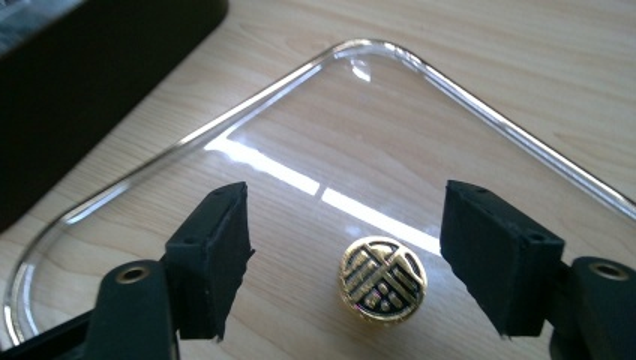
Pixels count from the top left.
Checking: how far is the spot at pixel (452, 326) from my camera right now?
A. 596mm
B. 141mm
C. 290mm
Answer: B
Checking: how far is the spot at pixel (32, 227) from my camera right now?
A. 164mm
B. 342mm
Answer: A
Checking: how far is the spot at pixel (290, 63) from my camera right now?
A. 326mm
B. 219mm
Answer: B
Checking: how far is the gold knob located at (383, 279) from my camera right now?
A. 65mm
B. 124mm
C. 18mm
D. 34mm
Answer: B
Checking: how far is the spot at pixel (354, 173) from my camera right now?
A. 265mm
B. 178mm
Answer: B
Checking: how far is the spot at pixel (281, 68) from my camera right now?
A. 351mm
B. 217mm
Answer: B
